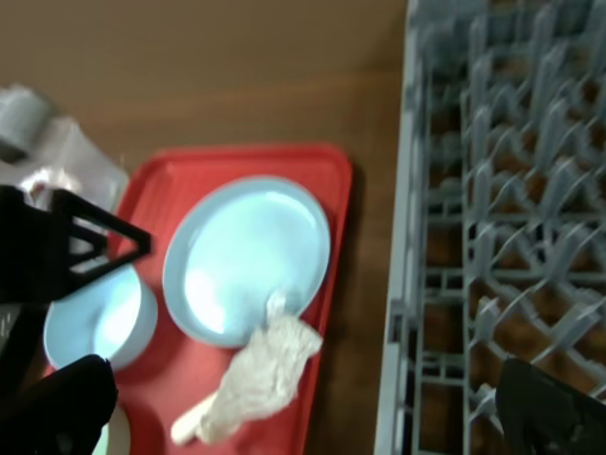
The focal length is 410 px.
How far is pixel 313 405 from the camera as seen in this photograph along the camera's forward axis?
1.121 feet

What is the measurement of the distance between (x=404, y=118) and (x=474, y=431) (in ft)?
0.793

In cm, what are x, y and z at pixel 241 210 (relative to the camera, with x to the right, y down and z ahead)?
(-6.8, -1.9, 45.7)

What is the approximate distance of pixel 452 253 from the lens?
363 millimetres

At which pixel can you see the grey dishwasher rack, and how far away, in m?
[559, 190], 0.299 m

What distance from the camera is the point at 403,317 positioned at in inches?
10.41

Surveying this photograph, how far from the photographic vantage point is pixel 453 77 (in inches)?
17.21

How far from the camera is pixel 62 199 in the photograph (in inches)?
9.12

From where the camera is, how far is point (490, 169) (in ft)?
0.962

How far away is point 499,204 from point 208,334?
295 mm

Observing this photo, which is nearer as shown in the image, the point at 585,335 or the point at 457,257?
the point at 585,335

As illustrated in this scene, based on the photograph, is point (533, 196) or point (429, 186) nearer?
point (533, 196)

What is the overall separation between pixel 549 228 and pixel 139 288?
1.241 ft

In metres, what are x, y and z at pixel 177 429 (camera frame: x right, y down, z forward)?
(-0.112, 0.179, 0.362)

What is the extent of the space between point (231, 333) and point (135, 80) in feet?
1.339

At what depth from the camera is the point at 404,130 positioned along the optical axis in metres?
0.321

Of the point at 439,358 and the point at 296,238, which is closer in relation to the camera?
the point at 439,358

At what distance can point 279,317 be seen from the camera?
1.183 feet
